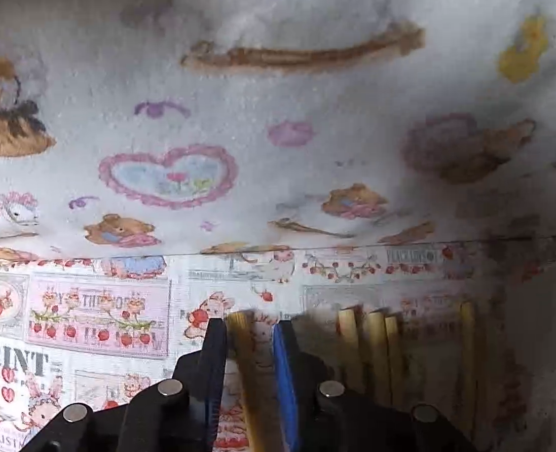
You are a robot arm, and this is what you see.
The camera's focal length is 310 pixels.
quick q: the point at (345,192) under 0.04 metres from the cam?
no

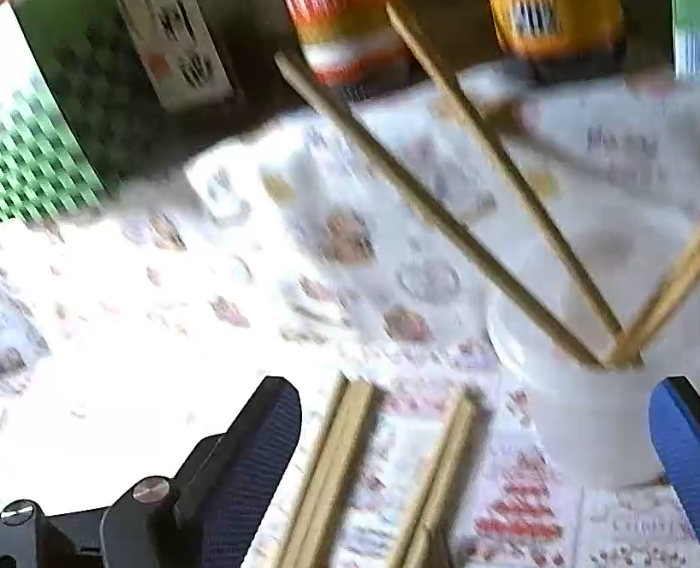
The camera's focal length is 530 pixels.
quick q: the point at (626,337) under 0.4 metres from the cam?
yes

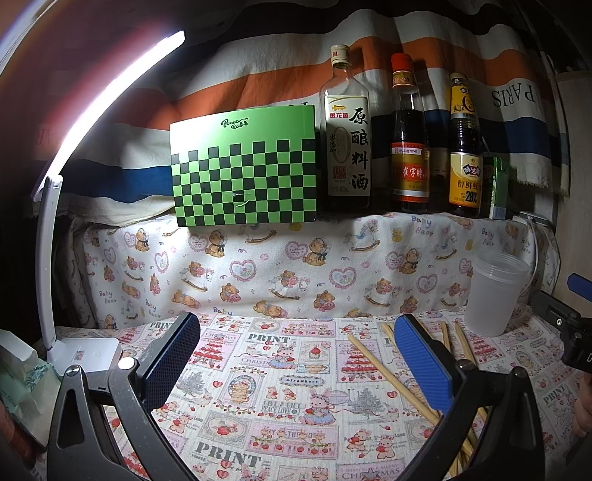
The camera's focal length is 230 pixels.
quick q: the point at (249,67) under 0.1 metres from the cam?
no

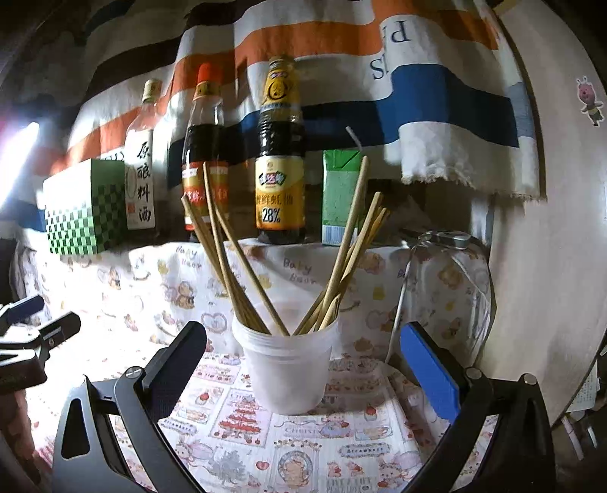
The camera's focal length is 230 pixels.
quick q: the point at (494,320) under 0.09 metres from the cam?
no

